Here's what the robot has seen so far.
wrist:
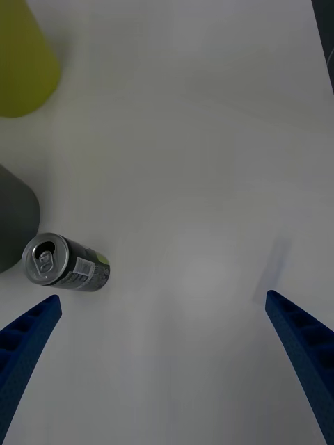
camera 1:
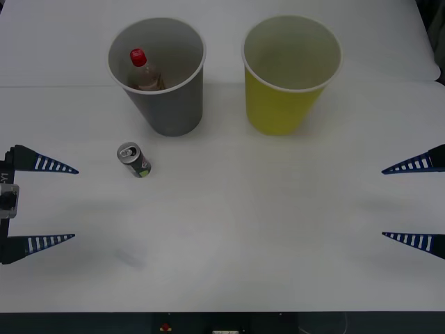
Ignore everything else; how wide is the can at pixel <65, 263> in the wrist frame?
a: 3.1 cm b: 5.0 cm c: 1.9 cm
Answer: b
